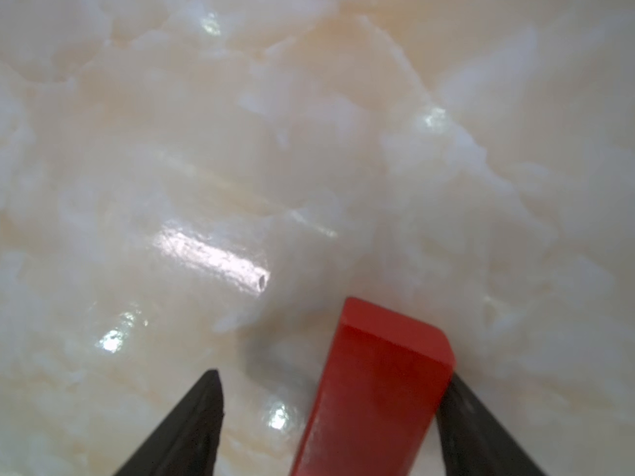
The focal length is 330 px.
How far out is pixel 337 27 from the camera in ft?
0.263

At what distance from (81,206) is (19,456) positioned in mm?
104

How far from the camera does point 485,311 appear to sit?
0.092 m

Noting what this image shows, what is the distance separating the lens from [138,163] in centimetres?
10.0

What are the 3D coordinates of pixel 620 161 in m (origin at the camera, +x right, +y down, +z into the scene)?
(0.074, -0.018, 0.077)

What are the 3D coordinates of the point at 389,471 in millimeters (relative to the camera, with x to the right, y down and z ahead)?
(19, 57, 92)

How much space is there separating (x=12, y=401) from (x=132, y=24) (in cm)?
13.7

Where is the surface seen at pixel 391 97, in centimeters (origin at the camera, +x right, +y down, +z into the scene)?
(1.9, -3.4, 8.2)

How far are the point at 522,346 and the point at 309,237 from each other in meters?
0.066

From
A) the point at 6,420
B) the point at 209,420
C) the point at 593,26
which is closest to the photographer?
the point at 593,26

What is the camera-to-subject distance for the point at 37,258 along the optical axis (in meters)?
0.115

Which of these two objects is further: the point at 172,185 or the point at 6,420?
the point at 6,420

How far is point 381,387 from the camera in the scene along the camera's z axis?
3.35 inches

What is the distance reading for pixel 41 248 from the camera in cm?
11.4

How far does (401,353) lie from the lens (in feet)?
0.268

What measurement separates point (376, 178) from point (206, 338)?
7.3 cm

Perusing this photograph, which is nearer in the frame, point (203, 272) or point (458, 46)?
point (458, 46)

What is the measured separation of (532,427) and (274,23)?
129mm

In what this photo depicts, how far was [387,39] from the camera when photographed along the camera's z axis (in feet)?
0.258

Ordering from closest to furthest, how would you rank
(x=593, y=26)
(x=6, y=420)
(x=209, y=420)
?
1. (x=593, y=26)
2. (x=209, y=420)
3. (x=6, y=420)

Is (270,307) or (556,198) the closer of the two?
(556,198)

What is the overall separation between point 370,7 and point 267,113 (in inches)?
1.44

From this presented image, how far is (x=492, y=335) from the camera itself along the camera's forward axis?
0.094m
